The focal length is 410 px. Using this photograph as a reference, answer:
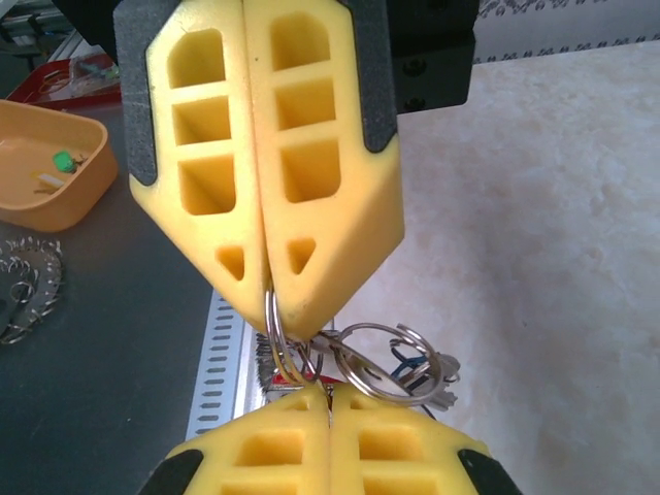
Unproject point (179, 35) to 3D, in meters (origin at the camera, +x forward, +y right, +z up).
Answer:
(0.074, -0.028, 0.040)

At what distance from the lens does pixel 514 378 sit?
339 mm

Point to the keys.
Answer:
[431,377]

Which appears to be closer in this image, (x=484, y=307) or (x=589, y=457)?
(x=589, y=457)

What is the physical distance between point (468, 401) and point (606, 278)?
0.604 ft

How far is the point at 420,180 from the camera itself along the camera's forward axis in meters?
0.489

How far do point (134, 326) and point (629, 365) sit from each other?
46.1cm

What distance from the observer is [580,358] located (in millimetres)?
342

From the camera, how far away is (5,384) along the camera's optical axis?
0.399 meters

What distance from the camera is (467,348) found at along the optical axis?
361mm

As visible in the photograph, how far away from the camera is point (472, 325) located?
372mm

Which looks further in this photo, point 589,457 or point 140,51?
point 589,457

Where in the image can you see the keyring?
[274,329]

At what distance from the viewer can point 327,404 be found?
3.13 inches

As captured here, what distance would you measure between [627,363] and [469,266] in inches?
5.99

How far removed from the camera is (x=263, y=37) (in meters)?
0.072

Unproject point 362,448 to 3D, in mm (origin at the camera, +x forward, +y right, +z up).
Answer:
(70, 6, -34)

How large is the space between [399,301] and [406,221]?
0.337 ft

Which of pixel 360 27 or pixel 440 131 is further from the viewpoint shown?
pixel 440 131
